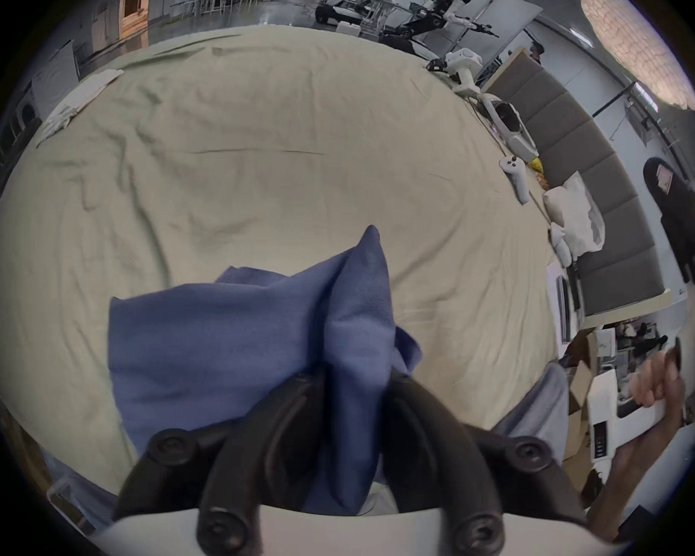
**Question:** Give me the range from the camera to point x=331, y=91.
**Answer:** 254 millimeters

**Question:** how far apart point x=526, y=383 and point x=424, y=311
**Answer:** 242 millimeters

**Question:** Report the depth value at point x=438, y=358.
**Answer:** 190 millimeters

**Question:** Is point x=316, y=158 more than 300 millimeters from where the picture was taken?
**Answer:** No

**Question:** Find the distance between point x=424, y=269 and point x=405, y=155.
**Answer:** 162 millimeters

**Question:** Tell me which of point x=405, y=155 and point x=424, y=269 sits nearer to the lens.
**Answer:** Point x=424, y=269

